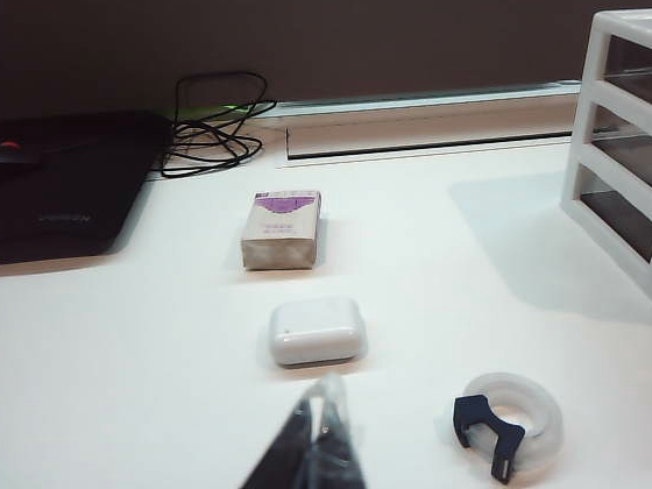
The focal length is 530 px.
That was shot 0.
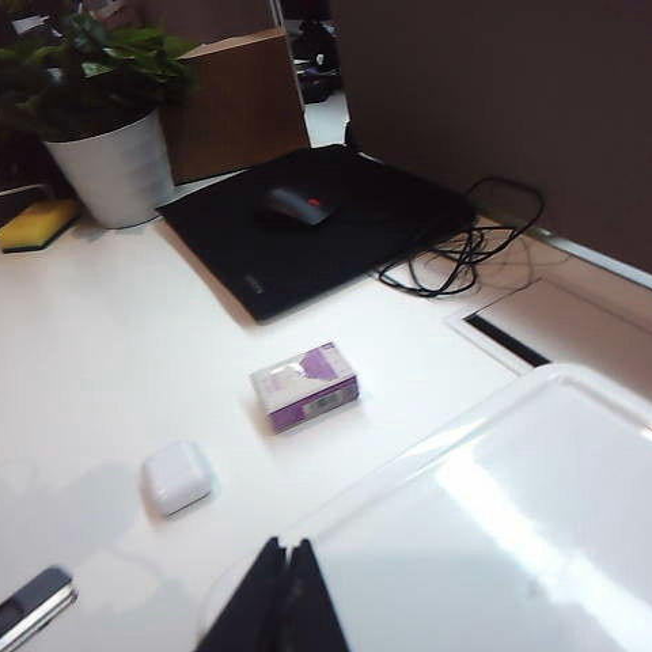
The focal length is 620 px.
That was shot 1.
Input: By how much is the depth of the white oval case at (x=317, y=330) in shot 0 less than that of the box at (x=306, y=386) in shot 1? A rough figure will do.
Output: 0.17 metres
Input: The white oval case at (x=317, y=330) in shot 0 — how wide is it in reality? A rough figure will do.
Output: Approx. 0.04 metres
